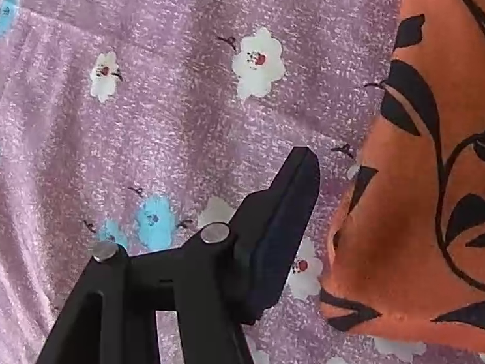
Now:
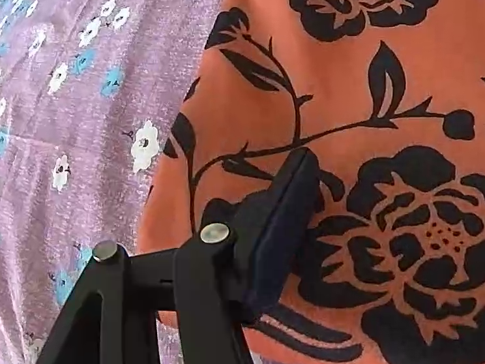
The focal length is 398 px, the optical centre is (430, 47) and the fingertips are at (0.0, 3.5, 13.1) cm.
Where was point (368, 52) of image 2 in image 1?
out of view
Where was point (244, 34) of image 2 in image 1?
out of view
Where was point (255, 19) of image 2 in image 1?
out of view
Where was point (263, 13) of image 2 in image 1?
out of view
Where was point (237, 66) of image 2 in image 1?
[472, 13]
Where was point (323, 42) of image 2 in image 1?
out of view
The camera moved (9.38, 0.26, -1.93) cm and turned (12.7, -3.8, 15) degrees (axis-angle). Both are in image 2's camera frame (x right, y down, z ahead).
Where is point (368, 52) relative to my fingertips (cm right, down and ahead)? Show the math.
Match in image 1: out of view, so can't triangulate
Estimated depth ≈ 15.1 cm
Right of the camera = (x - centre x) × depth / focal length = (368 - 430) × 15.1 / 398 = -2.4 cm
Down from the camera = (y - centre y) × depth / focal length = (52 - 47) × 15.1 / 398 = 0.2 cm
From the fingertips = (right, down, depth) - fingertips = (-2.4, 0.2, 15.1) - (0.0, 3.5, 13.1) = (-2.4, -3.3, 2.0) cm
If I closed now, would that point be between the fingertips? no
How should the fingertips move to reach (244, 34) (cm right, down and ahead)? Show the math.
Match in image 1: out of view, so can't triangulate
Estimated depth ≈ 15.2 cm
Right of the camera ≈ -7.7 cm
Down from the camera ≈ -0.5 cm
From the fingertips = (right, down, depth) - fingertips = (-7.7, -0.5, 15.2) - (0.0, 3.5, 13.1) = (-7.7, -4.0, 2.1) cm
If I closed now, would that point be between the fingertips? no
